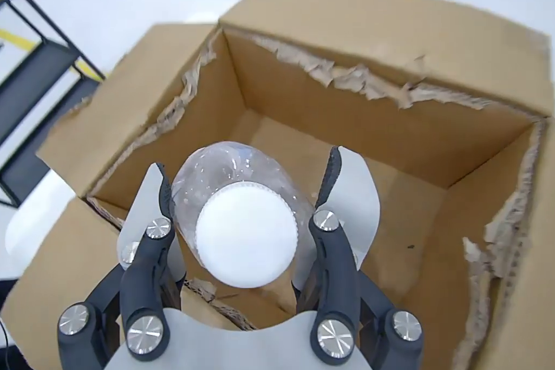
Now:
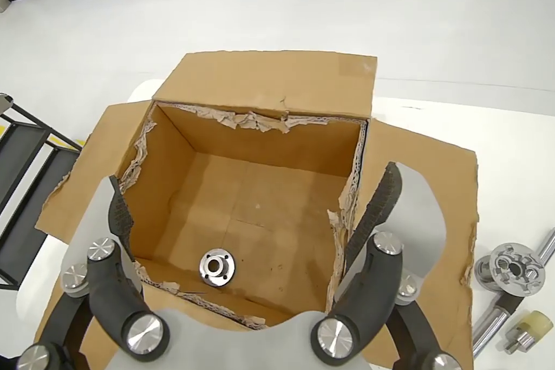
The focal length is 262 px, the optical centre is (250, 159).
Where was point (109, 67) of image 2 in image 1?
[153, 2]
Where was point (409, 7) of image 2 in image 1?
[499, 9]
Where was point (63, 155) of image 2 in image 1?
[87, 85]
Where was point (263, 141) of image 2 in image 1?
[354, 115]
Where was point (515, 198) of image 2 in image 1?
out of view
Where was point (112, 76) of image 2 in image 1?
[154, 12]
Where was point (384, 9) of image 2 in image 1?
[470, 4]
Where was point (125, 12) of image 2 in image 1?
out of view
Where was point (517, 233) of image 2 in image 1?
out of view
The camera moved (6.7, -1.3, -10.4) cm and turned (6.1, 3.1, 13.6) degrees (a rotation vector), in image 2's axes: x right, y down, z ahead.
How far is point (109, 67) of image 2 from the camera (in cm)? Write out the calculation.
Same point in image 1: (153, 2)
Lens distortion: small
With the camera's turn undone = (153, 2) rotated by (-6.1, -3.1, -13.6) degrees = (112, 62)
Parallax in y = 62 - 67 = -5 px, too small to triangulate
Depth by eye ≈ 192.9 cm
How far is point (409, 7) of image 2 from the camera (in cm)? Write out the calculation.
Same point in image 1: (499, 9)
Lens distortion: too large to triangulate
Depth by eye ≈ 138.4 cm
